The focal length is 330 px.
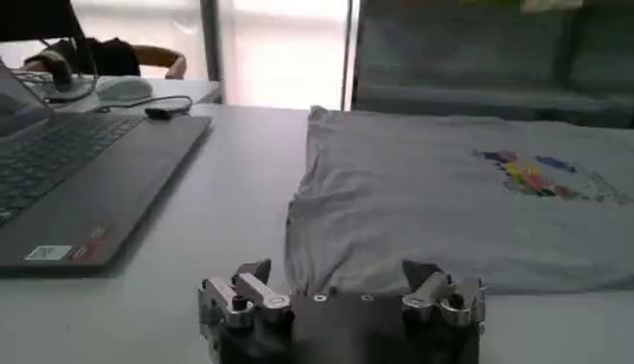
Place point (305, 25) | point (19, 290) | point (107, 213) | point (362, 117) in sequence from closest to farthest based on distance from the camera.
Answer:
point (19, 290) → point (107, 213) → point (362, 117) → point (305, 25)

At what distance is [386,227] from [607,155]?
0.45 metres

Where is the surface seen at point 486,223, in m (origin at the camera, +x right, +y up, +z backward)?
(0.172, -0.038, -0.332)

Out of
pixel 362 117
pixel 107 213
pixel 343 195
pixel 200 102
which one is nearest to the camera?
pixel 107 213

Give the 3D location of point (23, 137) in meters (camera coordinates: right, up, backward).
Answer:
(-0.392, 0.064, -0.431)

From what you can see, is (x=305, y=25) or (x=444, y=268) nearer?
(x=444, y=268)

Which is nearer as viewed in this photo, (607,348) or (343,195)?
(607,348)

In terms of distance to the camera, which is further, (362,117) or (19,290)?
(362,117)

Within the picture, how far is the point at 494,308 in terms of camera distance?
0.24m

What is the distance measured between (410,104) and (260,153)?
3.879 feet

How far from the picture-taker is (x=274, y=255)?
274 millimetres

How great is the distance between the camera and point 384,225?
1.048ft

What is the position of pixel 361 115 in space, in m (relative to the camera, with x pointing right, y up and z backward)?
(0.084, 0.138, -0.639)

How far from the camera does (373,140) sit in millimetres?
521

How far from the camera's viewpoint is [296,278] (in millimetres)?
252

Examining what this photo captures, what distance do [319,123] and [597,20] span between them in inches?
53.63

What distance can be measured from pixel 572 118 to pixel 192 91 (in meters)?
1.50

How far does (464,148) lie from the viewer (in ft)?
1.67

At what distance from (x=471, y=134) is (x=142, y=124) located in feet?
1.78

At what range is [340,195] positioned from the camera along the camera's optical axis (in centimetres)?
36.3

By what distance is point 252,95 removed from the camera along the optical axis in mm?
1789

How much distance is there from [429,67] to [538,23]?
1.524 ft

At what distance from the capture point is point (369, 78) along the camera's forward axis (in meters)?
1.26
